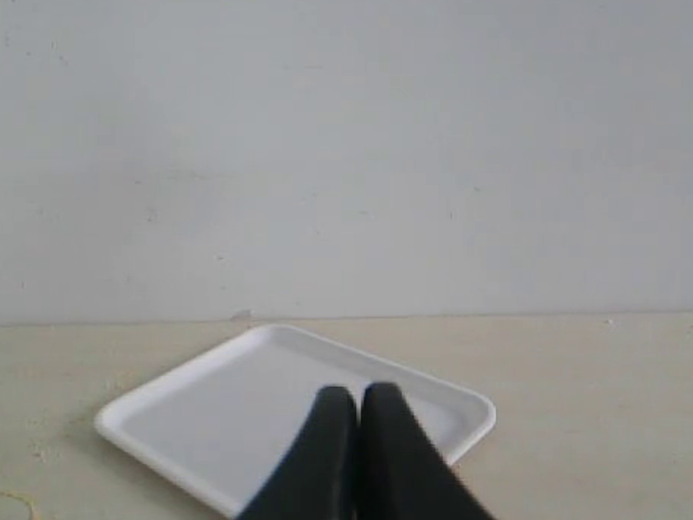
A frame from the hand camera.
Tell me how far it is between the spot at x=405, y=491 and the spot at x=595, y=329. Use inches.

24.0

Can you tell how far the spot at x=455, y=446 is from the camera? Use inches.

20.1

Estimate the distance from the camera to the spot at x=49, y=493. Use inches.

20.2

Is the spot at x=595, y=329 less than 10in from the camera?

No

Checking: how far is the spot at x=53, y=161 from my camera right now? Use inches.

27.6

